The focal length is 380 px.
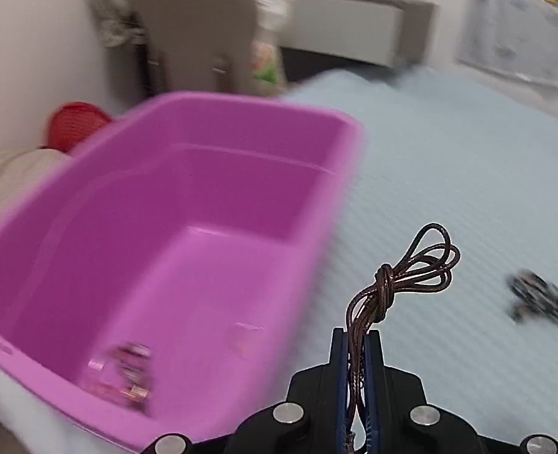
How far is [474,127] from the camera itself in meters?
0.83

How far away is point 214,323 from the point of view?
397 millimetres

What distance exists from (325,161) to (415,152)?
378 mm

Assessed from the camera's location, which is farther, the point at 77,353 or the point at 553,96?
the point at 553,96

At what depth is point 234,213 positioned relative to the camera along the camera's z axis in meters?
0.49

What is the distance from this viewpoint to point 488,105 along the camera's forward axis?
972 mm

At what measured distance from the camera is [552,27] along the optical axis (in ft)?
2.95

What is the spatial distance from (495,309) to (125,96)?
148.1cm

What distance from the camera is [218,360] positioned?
0.36 meters

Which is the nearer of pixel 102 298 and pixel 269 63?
pixel 102 298

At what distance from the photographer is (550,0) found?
111.4 centimetres

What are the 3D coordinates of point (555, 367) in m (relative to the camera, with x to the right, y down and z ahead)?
(0.314, 0.164, 0.327)

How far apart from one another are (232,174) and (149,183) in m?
0.10

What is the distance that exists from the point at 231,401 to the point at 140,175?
319mm

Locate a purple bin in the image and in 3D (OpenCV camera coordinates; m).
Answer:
(159, 264), at (-0.154, 0.045, 0.462)

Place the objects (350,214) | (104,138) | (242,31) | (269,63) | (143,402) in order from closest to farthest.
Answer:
1. (143,402)
2. (104,138)
3. (350,214)
4. (242,31)
5. (269,63)

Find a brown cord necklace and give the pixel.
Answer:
(404, 277)

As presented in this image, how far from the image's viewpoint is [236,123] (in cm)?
42.3

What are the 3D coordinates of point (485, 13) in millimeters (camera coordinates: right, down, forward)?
(680, -775, 1025)
